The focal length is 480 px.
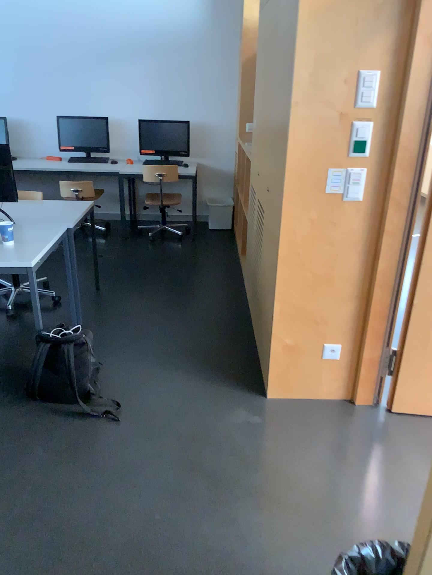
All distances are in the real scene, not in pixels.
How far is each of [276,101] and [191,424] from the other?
184cm

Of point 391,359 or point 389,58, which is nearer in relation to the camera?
point 389,58

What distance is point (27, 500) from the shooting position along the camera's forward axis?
75.8 inches

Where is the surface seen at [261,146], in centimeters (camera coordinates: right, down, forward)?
(30, -89, 314)

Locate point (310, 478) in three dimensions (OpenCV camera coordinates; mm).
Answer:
(411, 852, 2066)

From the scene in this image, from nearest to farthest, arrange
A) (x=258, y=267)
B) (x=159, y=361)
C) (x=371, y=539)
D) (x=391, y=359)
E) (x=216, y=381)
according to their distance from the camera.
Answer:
(x=371, y=539) < (x=391, y=359) < (x=216, y=381) < (x=159, y=361) < (x=258, y=267)

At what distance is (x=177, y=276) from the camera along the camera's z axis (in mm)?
4258

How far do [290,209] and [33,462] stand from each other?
1.62 meters

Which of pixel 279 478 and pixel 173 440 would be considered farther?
pixel 173 440

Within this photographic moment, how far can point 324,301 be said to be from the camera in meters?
2.40

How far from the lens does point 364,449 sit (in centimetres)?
225

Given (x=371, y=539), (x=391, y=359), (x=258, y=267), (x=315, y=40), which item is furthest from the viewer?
(x=258, y=267)

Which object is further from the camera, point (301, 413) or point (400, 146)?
point (301, 413)

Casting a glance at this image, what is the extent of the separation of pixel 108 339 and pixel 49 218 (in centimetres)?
90

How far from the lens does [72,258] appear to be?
3846 mm

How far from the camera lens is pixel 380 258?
7.43 ft

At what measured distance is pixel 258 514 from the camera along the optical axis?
1888 millimetres

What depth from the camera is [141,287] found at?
4.00 meters

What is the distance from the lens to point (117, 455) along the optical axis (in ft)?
7.10

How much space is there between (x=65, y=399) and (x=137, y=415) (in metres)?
0.39

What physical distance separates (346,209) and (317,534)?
1.38 m

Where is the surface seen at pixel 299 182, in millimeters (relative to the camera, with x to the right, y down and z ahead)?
(383, -453, 2180)

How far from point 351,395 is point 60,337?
61.4 inches
